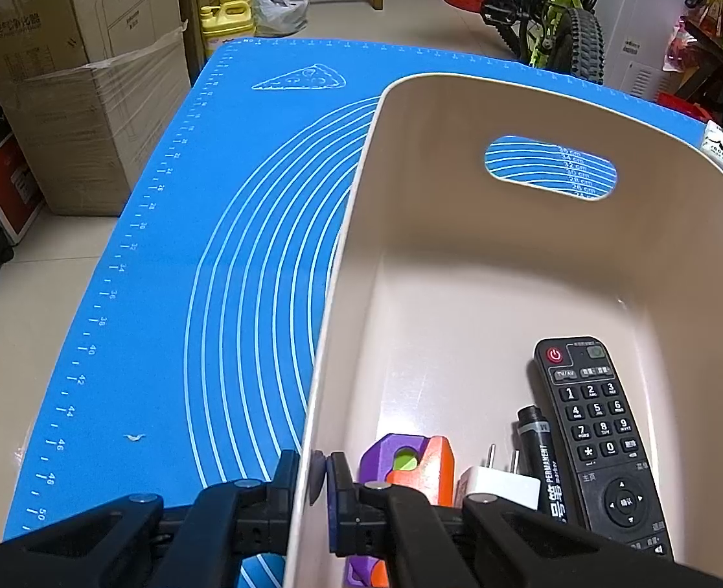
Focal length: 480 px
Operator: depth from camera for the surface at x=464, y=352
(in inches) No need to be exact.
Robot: It's 10 inches away.
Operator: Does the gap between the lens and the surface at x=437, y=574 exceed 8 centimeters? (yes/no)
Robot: no
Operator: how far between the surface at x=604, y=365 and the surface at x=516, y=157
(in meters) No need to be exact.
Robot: 0.21 meters
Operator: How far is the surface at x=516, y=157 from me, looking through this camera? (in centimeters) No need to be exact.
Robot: 38 centimeters, roughly.
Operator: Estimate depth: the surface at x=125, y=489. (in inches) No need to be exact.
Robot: 8 inches or so.
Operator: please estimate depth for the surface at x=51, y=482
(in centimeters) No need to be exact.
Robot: About 20 centimeters from the camera.
